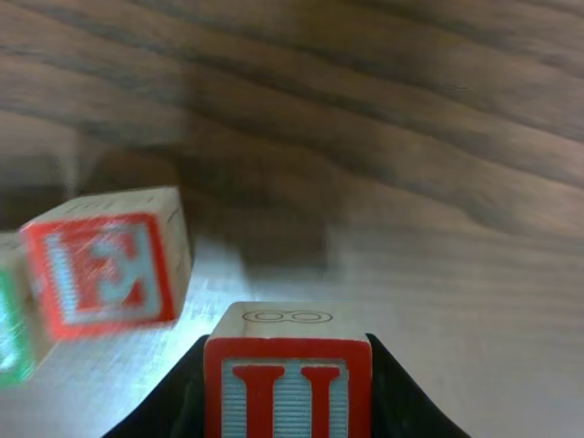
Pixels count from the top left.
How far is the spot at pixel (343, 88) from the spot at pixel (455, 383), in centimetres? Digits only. 11.2
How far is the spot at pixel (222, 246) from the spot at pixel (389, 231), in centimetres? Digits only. 5.3
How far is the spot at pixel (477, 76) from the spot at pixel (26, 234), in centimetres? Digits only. 12.7
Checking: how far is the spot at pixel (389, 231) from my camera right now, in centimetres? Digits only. 12.7
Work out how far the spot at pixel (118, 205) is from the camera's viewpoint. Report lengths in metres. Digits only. 0.096
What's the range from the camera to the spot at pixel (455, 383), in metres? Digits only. 0.146
